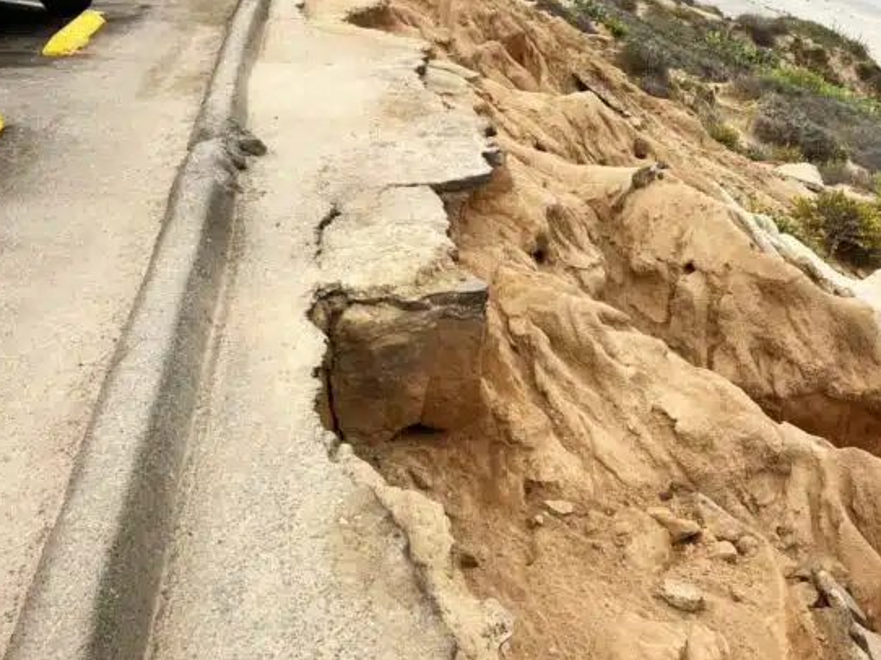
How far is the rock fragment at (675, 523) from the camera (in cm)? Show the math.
Edge pixels: (648, 513), (700, 535)
True span ≈ 24.8 cm
Apparent span = √((700 - 648)² + (535 - 513)²) = 56 px
Focal length ≈ 970 px
Depth = focal length × true span / apparent span = 970 × 24.8 / 56 = 429.6 cm
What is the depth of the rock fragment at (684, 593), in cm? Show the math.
Edge pixels: (657, 589), (705, 602)
True span ≈ 19.4 cm
Apparent span = √((705 - 657)² + (602 - 589)²) = 50 px
Depth = focal length × true span / apparent span = 970 × 19.4 / 50 = 376.4 cm
